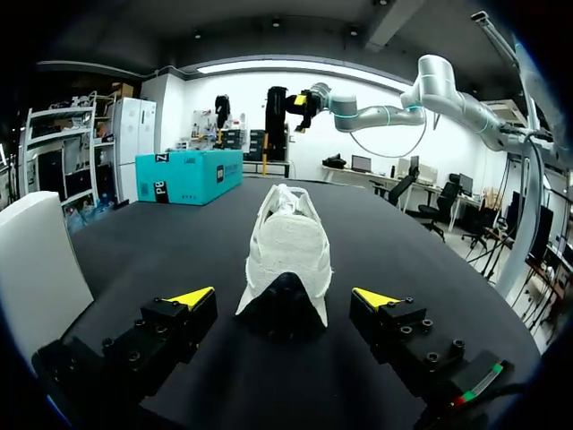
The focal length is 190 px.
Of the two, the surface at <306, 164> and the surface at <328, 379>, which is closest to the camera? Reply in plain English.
That would be the surface at <328, 379>.
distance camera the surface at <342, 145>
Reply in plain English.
The camera is 3.06 m from the surface at <342, 145>.
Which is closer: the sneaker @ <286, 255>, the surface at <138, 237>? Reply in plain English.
Closer: the sneaker @ <286, 255>
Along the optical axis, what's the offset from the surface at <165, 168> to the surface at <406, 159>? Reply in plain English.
2.50 m more distance.
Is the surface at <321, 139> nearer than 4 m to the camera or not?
yes
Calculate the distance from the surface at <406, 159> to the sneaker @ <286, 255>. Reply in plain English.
3.87 m or so.
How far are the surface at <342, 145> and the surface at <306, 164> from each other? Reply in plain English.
Estimated: 0.74 m.
